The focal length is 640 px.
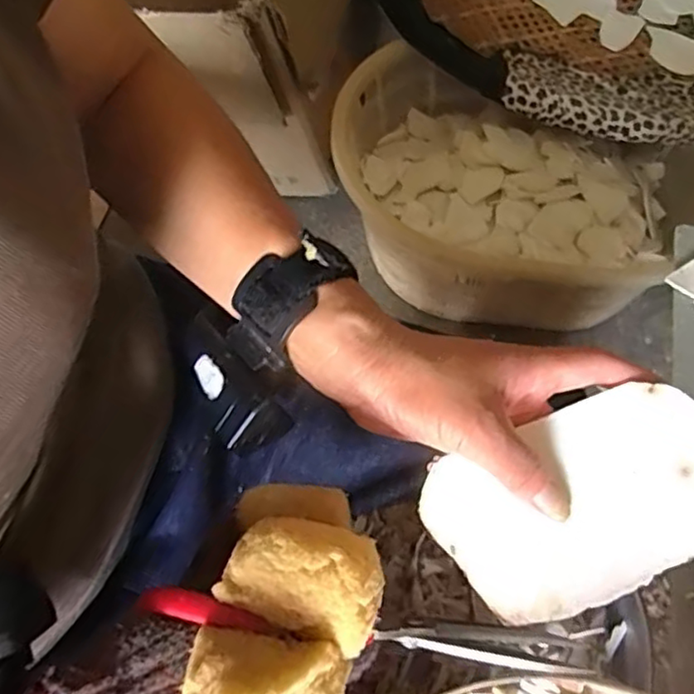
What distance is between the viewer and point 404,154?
1009 millimetres

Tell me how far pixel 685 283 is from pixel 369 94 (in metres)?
0.651

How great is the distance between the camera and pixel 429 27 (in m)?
0.985

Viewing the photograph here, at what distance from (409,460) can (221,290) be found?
0.705 feet

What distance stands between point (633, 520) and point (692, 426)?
53 millimetres

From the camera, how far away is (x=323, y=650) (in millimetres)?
244

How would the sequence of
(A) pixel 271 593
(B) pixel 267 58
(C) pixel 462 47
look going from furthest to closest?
(C) pixel 462 47 > (B) pixel 267 58 > (A) pixel 271 593

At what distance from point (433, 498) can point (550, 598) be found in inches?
2.58

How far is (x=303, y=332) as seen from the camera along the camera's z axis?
0.960 feet

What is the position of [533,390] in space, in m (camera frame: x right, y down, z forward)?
(0.087, 0.020, 0.290)

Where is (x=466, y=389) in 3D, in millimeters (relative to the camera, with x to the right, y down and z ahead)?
(52, 18, 272)

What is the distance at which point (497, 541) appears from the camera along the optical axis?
291 millimetres

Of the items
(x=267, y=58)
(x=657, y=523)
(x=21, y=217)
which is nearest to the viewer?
(x=21, y=217)

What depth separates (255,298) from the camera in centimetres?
29.2

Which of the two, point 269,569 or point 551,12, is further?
point 551,12

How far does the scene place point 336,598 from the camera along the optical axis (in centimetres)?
24.4

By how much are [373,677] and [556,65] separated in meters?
0.841

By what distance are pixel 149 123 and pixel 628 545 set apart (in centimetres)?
29.0

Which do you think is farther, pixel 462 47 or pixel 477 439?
pixel 462 47

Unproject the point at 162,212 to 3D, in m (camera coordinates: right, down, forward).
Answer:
(-0.087, -0.066, 0.316)

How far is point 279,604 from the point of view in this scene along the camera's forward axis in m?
0.249

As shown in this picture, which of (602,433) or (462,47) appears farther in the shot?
(462,47)

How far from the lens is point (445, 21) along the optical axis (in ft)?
3.202
